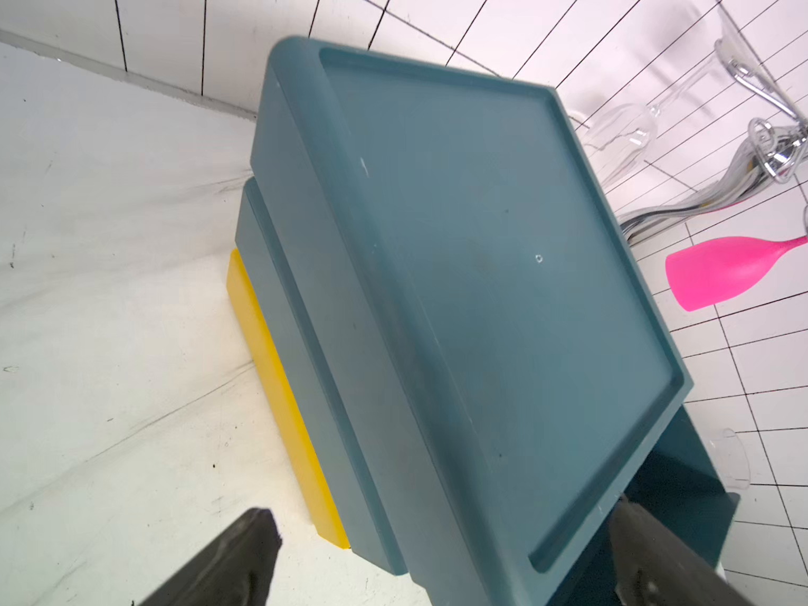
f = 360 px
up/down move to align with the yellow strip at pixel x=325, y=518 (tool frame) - Down: 12.8 centimeters.
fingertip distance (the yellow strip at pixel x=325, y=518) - 17.0 centimeters.
